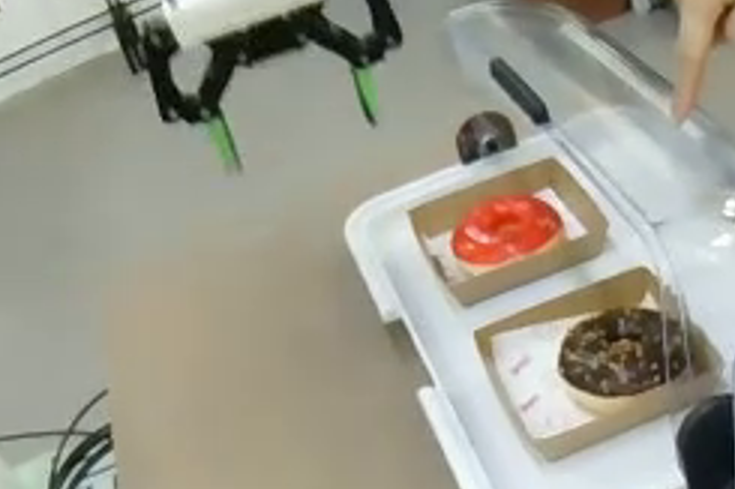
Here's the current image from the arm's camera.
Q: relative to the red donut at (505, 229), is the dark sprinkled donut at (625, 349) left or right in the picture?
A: Right.
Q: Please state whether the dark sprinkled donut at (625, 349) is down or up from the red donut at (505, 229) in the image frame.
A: Down.
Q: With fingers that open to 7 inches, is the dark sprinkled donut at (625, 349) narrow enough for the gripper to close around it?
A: Yes.
